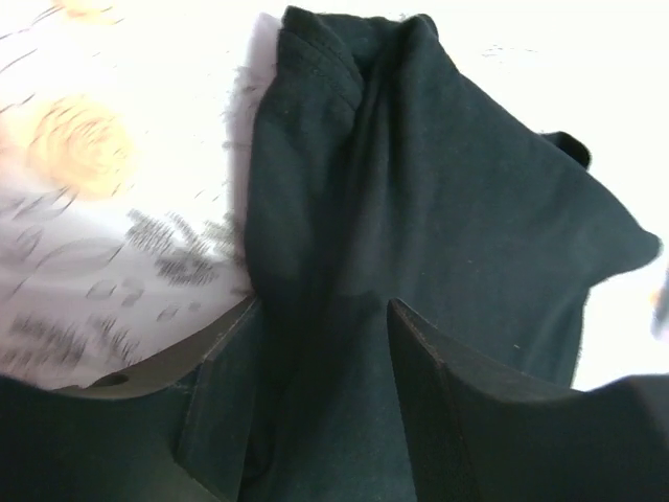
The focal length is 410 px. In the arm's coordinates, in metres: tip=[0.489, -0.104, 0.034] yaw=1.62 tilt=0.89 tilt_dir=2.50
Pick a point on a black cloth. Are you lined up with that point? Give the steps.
Black cloth: pixel (398, 185)
Spot straight below the gripper: (322, 304)
Gap right in the picture ≈ 0.033 m
Gap up in the picture ≈ 0.041 m
Picture right, in the arm's axes = (cos(yaw), sin(yaw)) = (cos(1.62), sin(1.62)) = (-0.049, 0.999)
Picture up, in the arm's axes = (-sin(yaw), cos(yaw)) = (-0.999, -0.049)
Move = gap right × picture right + gap up × picture up = 0.033 × (-0.049, 0.999) + 0.041 × (-0.999, -0.049) = (-0.043, 0.031) m
New position = tip + move = (0.489, -0.104) + (-0.043, 0.031) = (0.446, -0.073) m
Distance to move = √((-0.043)² + 0.031²) = 0.053 m
Lined up (within 0.02 m)? 0.053 ≥ 0.02, so no
